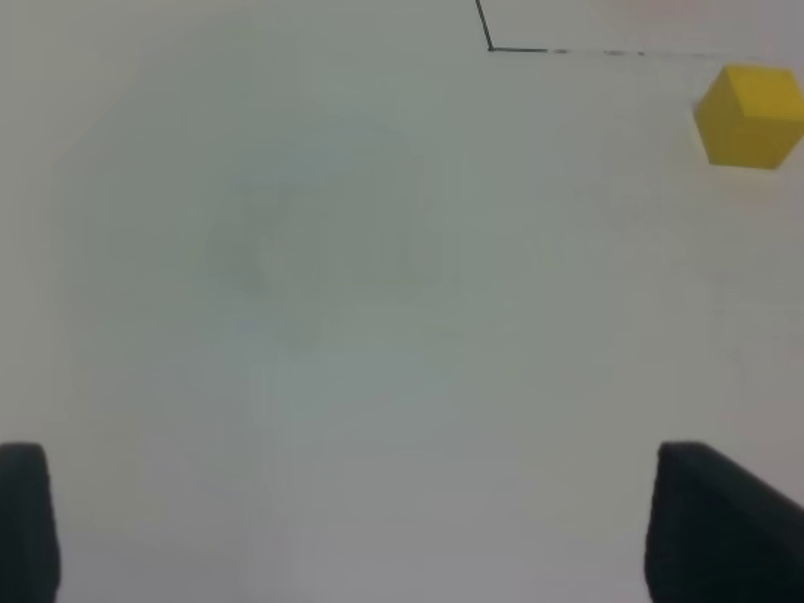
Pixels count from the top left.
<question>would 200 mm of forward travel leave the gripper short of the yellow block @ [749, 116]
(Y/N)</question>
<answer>Y.</answer>
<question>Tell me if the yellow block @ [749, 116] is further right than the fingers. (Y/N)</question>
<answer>Y.</answer>
